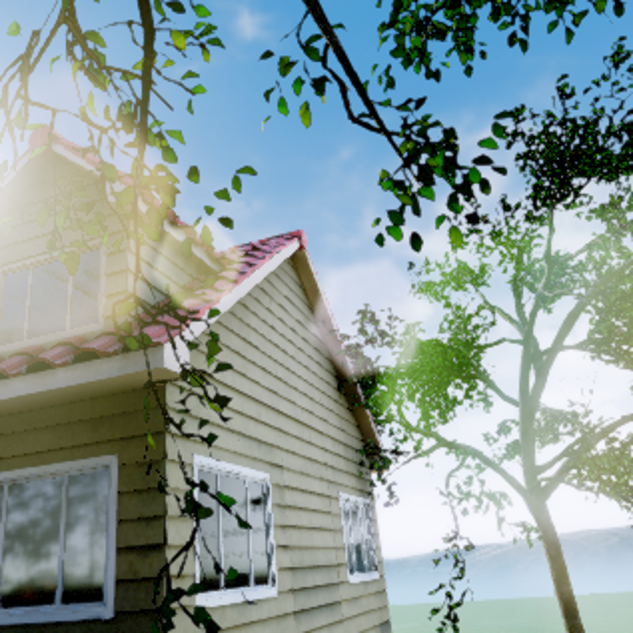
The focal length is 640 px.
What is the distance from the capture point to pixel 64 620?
5.71 meters

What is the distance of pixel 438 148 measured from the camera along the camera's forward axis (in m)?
5.92

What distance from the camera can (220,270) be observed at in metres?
8.18

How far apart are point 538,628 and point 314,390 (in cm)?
3891

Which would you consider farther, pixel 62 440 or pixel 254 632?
pixel 254 632

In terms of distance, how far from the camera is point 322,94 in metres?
5.45

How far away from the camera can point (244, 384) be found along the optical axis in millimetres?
7990

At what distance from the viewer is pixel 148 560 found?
5.64 meters

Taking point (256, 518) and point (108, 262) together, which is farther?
point (256, 518)

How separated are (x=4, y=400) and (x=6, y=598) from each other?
1867mm

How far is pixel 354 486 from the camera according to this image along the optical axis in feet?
39.0

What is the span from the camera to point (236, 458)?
24.2 feet

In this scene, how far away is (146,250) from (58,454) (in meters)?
2.41

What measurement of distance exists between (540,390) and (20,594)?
1374 cm

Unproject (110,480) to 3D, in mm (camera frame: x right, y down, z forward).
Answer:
(-1971, 1540, 6014)

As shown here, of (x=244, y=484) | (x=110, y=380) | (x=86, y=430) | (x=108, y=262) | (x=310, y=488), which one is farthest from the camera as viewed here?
(x=310, y=488)

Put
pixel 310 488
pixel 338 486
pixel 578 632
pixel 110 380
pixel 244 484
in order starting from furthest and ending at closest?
pixel 578 632, pixel 338 486, pixel 310 488, pixel 244 484, pixel 110 380

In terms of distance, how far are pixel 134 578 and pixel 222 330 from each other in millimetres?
3002

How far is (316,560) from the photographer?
9.20m

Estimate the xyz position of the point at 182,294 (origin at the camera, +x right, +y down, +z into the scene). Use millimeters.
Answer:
(-811, -139, 3768)

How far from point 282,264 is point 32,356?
478cm

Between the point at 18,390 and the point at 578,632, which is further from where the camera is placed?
the point at 578,632

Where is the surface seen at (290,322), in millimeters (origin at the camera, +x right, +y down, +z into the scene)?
(-452, 72, 10252)
